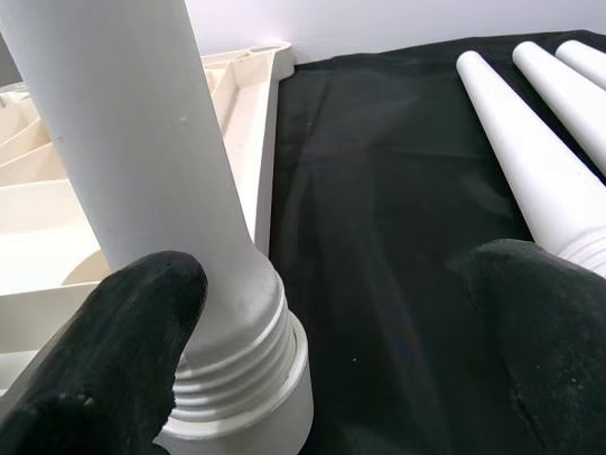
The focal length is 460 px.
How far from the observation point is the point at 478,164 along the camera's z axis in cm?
30.1

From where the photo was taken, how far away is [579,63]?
14.80 inches

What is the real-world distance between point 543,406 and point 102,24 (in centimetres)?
10.0

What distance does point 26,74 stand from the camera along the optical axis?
8.9cm

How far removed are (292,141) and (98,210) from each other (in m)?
0.292

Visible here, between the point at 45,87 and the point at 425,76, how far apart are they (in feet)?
1.472

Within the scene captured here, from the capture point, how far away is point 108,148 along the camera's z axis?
9.4 cm

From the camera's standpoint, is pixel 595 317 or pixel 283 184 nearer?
pixel 595 317

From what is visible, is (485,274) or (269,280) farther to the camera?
(269,280)

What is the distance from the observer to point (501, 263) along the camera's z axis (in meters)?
0.086

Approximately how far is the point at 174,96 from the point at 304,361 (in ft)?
0.277

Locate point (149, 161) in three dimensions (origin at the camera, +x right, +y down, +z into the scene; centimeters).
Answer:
(-3.3, -1.4, 9.7)

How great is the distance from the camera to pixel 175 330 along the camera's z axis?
8.2cm

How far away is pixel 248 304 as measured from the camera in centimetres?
11.8

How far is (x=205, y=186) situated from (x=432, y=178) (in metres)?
0.215

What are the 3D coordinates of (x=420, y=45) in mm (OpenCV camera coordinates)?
(133, -206, 511)

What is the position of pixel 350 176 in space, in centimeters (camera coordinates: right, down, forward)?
(3.2, -3.5, 31.3)

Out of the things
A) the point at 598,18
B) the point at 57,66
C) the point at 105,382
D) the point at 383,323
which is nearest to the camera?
the point at 105,382

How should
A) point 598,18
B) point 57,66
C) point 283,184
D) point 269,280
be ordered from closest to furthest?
point 57,66 → point 269,280 → point 283,184 → point 598,18

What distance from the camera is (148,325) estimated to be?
2.82 inches

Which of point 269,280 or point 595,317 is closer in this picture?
point 595,317

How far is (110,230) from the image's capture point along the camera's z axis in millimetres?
102
